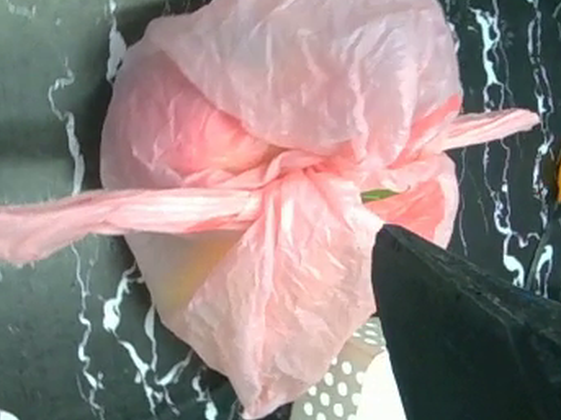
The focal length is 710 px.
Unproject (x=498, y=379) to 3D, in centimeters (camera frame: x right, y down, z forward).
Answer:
(2.8, 2.2, 9.9)

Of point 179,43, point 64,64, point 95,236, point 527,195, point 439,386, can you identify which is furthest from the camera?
point 527,195

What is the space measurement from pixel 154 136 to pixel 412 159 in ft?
0.462

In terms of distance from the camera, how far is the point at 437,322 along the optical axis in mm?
119

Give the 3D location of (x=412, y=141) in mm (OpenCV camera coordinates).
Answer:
(67, -37, 382)

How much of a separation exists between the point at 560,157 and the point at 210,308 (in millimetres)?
412

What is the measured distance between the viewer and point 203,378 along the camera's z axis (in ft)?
1.614

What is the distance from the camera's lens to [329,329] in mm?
402

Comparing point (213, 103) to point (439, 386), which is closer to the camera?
point (439, 386)

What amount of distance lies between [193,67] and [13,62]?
10.7 cm

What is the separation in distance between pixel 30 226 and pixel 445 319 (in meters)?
0.228

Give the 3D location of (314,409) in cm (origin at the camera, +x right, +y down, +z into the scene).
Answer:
(2.1, 13.7, 51.1)

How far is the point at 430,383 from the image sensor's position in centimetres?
12.3

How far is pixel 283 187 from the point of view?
0.366 metres

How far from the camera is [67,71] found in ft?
1.280

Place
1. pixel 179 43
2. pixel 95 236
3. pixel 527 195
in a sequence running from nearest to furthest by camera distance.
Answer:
pixel 179 43
pixel 95 236
pixel 527 195

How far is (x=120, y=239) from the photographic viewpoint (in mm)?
433

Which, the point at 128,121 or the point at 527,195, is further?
the point at 527,195

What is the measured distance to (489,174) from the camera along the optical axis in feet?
2.032

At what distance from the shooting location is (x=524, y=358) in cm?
9.2

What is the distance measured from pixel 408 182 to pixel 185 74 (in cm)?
13.6

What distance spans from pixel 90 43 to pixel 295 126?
136mm

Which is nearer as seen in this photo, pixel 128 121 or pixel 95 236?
pixel 128 121
